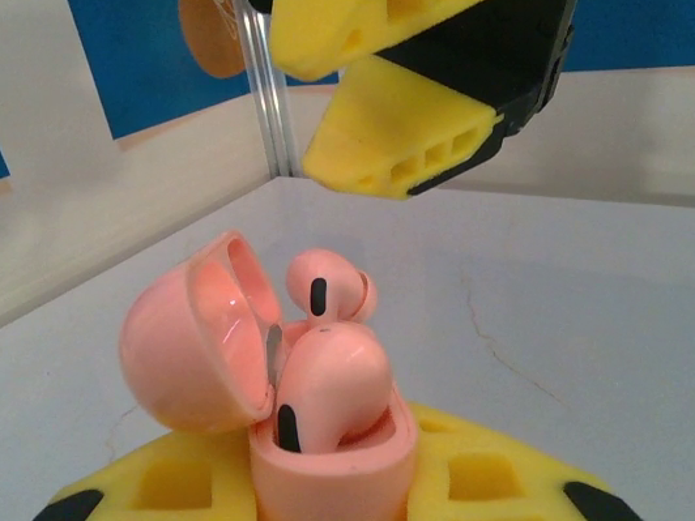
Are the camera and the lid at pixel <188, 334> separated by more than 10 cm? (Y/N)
N

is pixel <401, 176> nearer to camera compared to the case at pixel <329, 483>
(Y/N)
N

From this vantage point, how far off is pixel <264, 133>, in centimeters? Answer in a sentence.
The z-distance from the camera to pixel <264, 133> is 80.6 cm.

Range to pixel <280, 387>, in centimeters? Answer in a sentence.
The z-distance from the camera to pixel <280, 387> is 6.7 cm.

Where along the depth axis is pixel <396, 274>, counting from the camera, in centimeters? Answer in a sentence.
In camera coordinates, pixel <396, 274> has a depth of 47.7 cm.

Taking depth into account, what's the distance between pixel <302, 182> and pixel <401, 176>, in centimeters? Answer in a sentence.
The distance separating pixel <302, 182> and pixel <401, 176> is roughly 59.6 cm.

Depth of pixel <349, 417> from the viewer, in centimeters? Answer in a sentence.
Seen from the camera, pixel <349, 417> lies at a depth of 6.4 cm.

